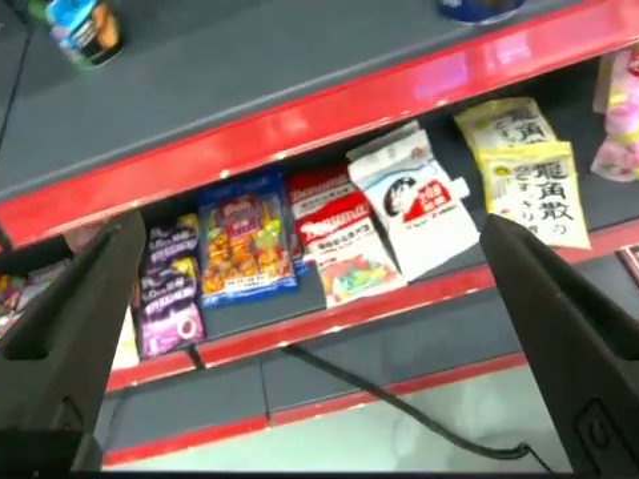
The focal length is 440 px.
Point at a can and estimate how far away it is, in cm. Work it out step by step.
Pixel: (80, 19)
Edge pixels: (55, 39), (116, 20)
Size in pixels = √((116 − 55)² + (39 − 20)²) = 64 px
Actual size ≈ 6.1 cm
Distance = focal length × actual size ÷ size in pixels = 440 × 6.1 ÷ 64 = 41.9 cm
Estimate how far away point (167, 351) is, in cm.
72.4
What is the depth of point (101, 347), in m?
0.097
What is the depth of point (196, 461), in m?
1.117
